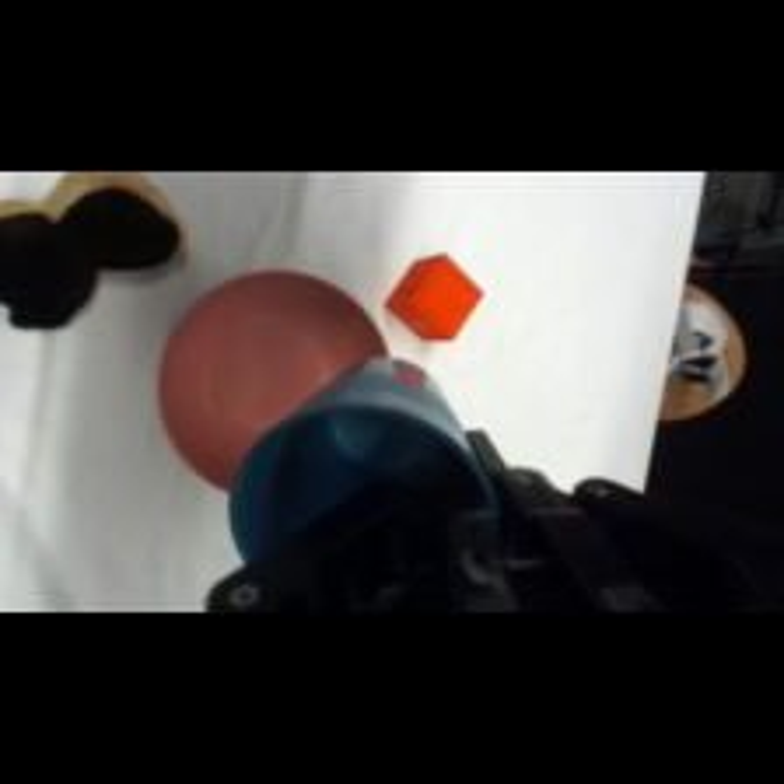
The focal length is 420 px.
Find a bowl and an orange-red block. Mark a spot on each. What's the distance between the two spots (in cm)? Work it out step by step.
Bowl: at (246, 376), depth ≈ 35.9 cm
Orange-red block: at (432, 295), depth ≈ 37.3 cm
Offset in the image plane ≈ 17.4 cm
Depth offset = 37.3 − 35.9 = 1.4 cm
Distance = √(offset in the image plane² + depth offset²) = √(17.4² + 1.4²) = 17.5 cm
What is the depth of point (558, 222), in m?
0.489
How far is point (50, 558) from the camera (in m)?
0.319
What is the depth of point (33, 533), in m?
0.312
